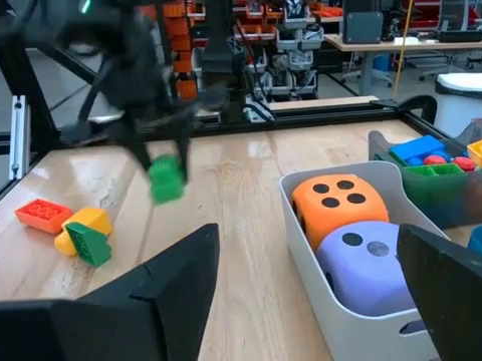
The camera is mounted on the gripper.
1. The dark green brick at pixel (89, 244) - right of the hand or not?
no
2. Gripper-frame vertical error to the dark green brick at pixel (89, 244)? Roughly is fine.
down: 13 centimeters
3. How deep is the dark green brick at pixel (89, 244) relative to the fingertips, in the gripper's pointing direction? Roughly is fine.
20 centimeters
